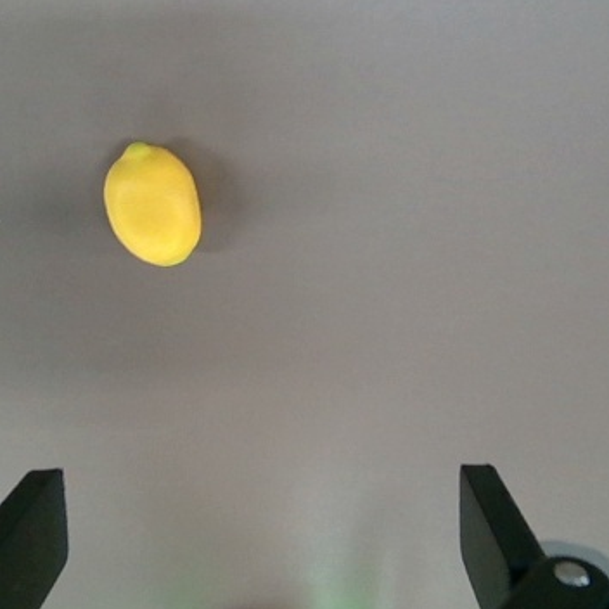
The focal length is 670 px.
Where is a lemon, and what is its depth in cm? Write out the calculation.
Pixel: (151, 198)
Edge pixels: (152, 146), (152, 263)
Size in pixels = 263 − 146 = 117 px
Real size ≈ 8.3 cm
Depth = focal length × real size ÷ size in pixels = 670 × 8.3 ÷ 117 = 47.5 cm
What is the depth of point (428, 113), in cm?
48.6
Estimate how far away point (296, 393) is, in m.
0.577
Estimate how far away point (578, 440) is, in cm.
60.2
